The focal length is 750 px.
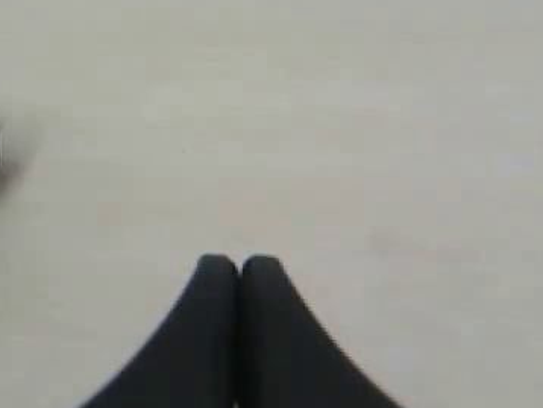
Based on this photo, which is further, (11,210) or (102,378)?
(11,210)

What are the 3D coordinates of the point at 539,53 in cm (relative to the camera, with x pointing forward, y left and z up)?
(48.3, -16.9, 9.6)

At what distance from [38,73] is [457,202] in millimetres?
259

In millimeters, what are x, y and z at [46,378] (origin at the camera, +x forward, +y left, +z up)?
(299, 89, -68)

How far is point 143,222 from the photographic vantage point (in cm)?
36.2

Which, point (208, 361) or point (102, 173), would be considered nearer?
point (208, 361)

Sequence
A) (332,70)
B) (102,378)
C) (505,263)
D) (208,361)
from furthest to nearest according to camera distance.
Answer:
(332,70) > (505,263) > (102,378) > (208,361)

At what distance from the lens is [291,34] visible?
49.1cm

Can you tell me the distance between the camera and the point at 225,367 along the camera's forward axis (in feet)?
0.280

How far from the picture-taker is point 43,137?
1.333 ft

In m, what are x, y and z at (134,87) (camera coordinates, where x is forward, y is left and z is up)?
(0.442, 0.083, 0.070)

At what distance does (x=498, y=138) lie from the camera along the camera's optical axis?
0.417 metres

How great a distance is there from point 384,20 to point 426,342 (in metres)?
0.261

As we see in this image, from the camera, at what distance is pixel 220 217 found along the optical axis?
1.196 feet

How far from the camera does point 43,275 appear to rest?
1.102 ft

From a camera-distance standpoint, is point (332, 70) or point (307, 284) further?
point (332, 70)

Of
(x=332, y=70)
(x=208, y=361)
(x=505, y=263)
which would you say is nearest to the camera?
(x=208, y=361)

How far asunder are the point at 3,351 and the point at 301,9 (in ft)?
1.029

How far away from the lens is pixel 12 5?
0.518 m

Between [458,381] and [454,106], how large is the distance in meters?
0.184

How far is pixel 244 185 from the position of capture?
1.254 feet

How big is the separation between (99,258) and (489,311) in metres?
0.172

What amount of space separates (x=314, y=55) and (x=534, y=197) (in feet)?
0.535
